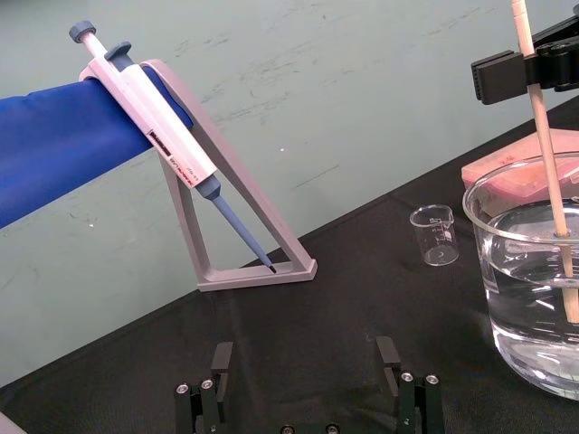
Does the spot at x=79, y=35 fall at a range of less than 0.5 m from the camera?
yep
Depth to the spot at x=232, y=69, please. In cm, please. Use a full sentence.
The estimated depth of the spot at x=232, y=69 from the camera is 62.3 cm.
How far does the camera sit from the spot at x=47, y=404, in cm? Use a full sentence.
The camera sees the spot at x=47, y=404 at a depth of 37.3 cm.
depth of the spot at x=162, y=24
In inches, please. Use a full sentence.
The z-distance from the camera to the spot at x=162, y=24 is 21.9 in.
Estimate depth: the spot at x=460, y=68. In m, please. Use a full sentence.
The spot at x=460, y=68 sits 0.787 m from the camera.
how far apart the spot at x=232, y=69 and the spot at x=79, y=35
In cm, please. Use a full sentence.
The distance of the spot at x=232, y=69 from the spot at x=79, y=35 is about 40.0 cm.
